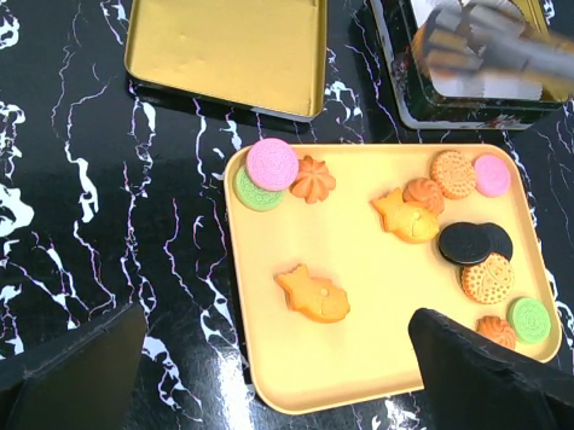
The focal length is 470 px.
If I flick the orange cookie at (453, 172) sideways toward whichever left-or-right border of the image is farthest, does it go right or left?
left
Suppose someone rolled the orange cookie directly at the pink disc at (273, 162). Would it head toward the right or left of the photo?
left
